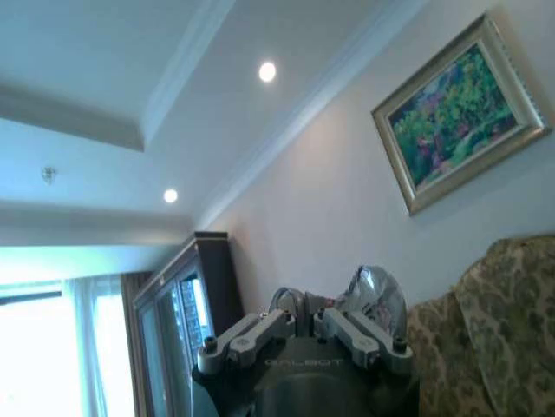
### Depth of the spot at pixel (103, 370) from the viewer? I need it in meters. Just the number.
3.40

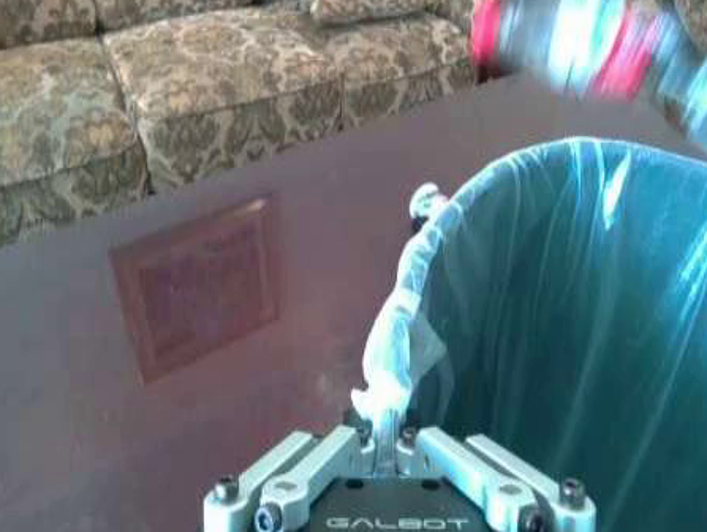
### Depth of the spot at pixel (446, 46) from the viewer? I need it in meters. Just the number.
1.64

